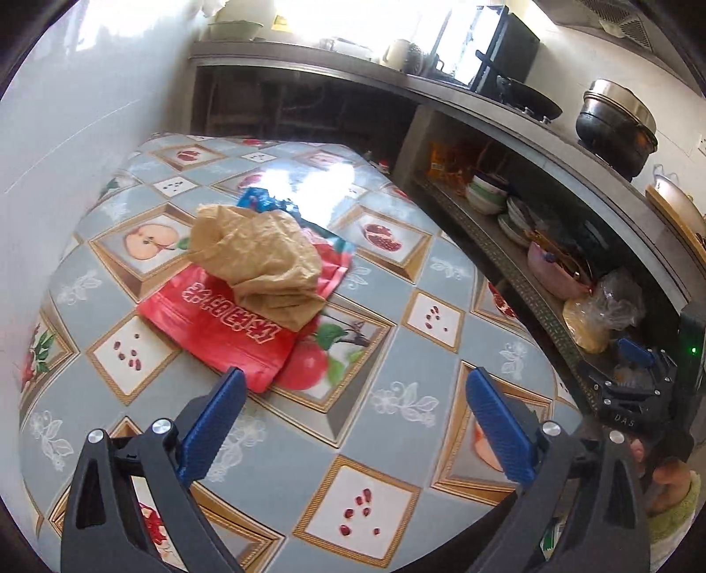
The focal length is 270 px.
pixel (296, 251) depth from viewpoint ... 22.6 centimetres
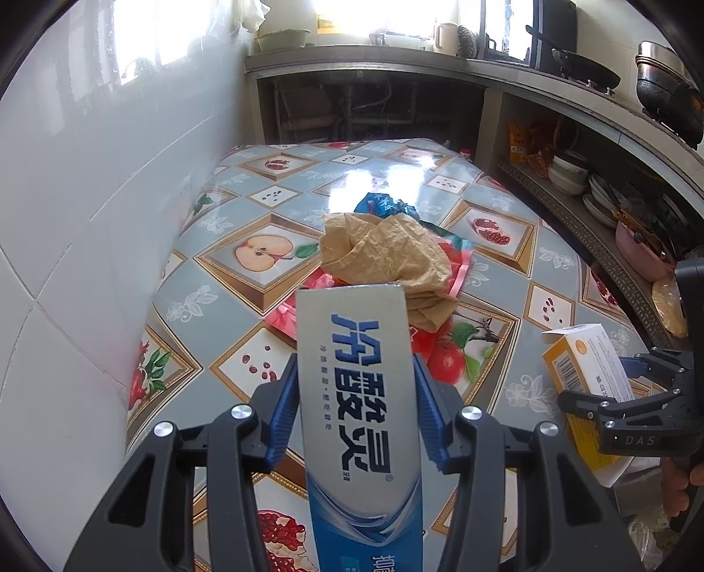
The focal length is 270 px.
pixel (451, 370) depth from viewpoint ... 20.2 centimetres
